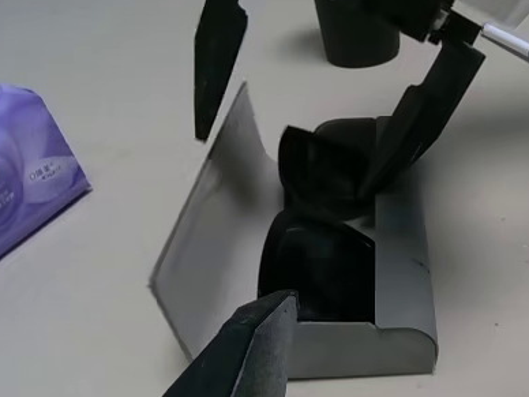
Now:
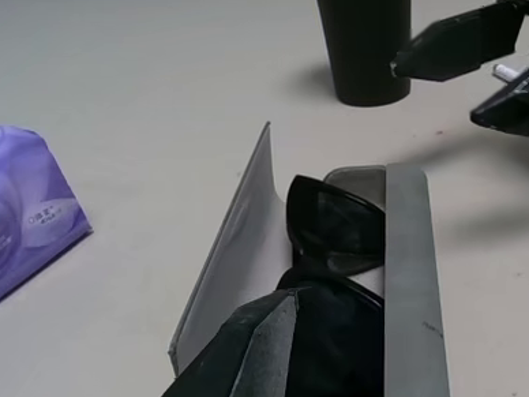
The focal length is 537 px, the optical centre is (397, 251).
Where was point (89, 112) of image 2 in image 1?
[81, 78]
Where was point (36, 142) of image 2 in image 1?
[33, 100]
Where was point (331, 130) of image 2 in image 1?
[322, 90]
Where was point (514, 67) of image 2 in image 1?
[505, 30]
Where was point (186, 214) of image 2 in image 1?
[182, 172]
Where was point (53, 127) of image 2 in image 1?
[47, 93]
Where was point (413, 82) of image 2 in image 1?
[403, 44]
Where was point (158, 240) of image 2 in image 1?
[156, 196]
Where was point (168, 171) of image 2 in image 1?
[163, 132]
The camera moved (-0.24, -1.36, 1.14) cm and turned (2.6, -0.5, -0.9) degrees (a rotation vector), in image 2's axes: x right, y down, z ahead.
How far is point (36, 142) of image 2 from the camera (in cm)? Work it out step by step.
In image 1: (33, 100)
Lens distortion: too large to triangulate
Estimated depth ≈ 25.8 cm
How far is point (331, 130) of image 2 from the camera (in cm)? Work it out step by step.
In image 1: (322, 90)
Lens distortion: small
Corrected for the turn = (322, 90) rotated by (-2.6, 0.5, 0.9) degrees = (330, 115)
Shift in y = 115 − 130 = -15 px
Pixels from centre = 115 − 251 = -136 px
Depth = (focal length × move down − pixels from centre × move ahead) / shift = (537 × (-1.36) − (-136) × 1.14) / (-15) = (-730.32 − (-155.04)) / (-15) = -575.28 / (-15) = 38.4 cm
